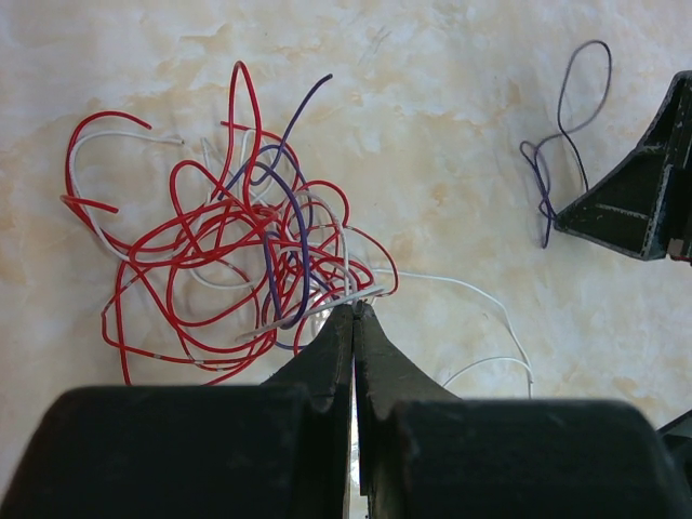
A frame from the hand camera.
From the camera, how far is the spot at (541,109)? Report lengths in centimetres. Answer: 32.4 centimetres
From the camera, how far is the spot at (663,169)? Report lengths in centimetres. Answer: 22.7 centimetres
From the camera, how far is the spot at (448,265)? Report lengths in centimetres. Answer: 26.6 centimetres
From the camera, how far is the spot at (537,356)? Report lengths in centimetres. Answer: 28.7 centimetres
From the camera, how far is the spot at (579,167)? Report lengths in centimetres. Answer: 33.4 centimetres
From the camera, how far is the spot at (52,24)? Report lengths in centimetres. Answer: 19.0 centimetres
